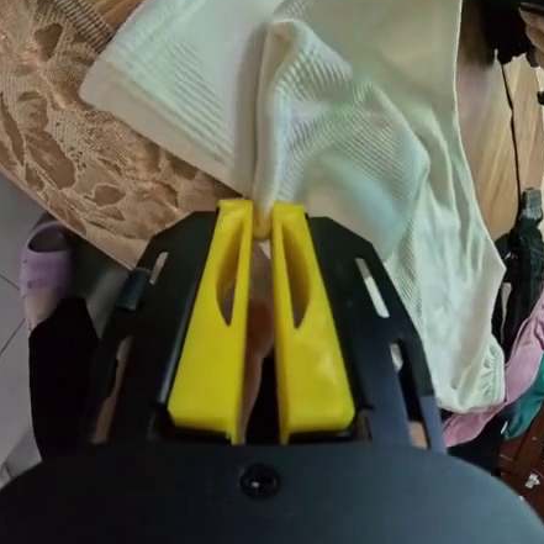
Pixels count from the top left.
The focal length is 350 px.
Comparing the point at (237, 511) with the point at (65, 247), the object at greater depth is the point at (65, 247).
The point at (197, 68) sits 19.2 cm from the camera.
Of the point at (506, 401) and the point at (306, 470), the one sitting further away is the point at (506, 401).
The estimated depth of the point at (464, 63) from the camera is 47.6 cm.
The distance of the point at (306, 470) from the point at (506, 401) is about 109.0 cm.
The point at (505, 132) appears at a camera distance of 70.8 cm.
